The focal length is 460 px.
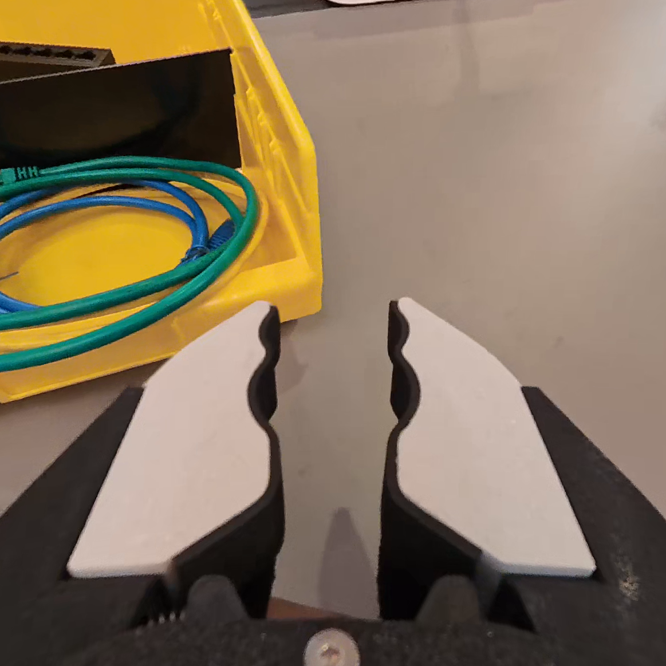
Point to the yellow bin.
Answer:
[277, 170]

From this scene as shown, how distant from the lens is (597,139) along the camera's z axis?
0.34 m

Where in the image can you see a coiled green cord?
(57, 313)

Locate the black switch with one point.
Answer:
(45, 58)

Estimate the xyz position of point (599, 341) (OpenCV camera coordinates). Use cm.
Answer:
(13.8, 0.5, 23.7)

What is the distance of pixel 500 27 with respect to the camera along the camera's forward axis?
1.454 ft

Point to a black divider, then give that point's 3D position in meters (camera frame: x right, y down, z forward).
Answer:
(39, 123), at (-0.159, -0.113, 0.254)

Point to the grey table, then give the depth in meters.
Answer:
[533, 176], 0.314 meters

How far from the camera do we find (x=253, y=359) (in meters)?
0.10

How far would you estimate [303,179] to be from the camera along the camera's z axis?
171mm

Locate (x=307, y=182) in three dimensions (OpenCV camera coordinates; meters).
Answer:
(-0.009, -0.055, 0.171)

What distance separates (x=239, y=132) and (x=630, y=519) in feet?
0.95

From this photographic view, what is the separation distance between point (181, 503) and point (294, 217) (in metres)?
0.15

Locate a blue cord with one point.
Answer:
(87,206)

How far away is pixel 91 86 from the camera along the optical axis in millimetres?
247

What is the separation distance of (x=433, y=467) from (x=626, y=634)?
31 mm

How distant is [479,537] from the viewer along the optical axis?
64mm

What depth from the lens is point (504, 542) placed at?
64mm

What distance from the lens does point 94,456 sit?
7.8 centimetres
